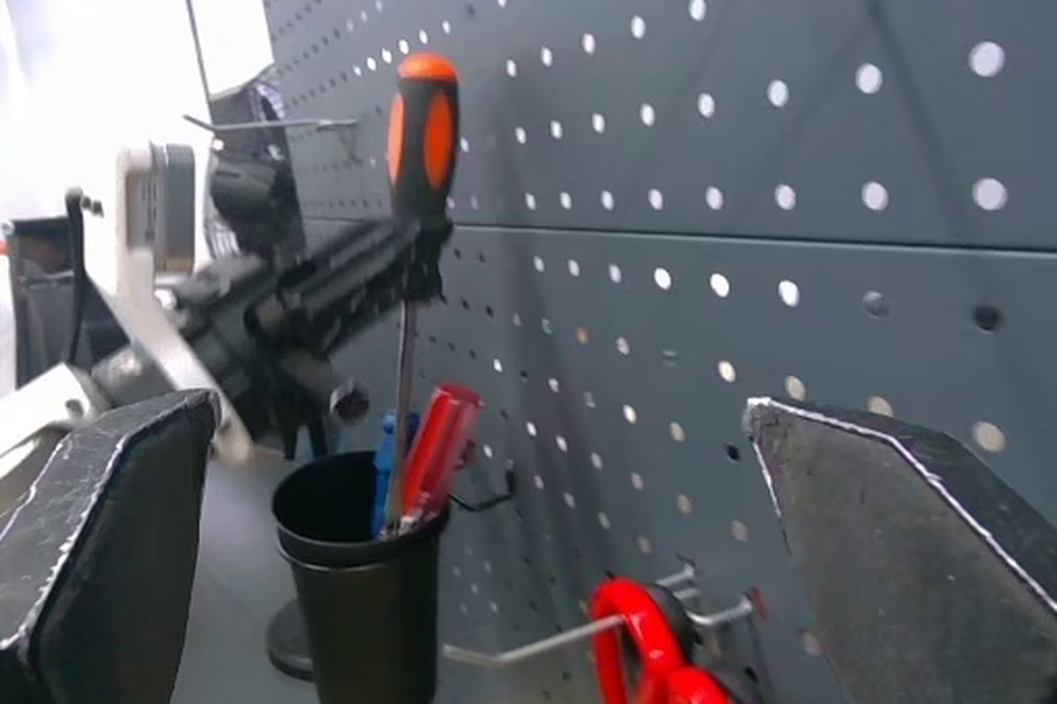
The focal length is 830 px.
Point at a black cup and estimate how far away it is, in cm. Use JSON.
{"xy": [362, 617], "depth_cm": 36.4}
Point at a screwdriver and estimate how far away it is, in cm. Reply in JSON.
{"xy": [420, 142], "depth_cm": 32.3}
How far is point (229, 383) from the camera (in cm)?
27.1
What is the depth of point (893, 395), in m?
0.187
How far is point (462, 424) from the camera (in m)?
0.358
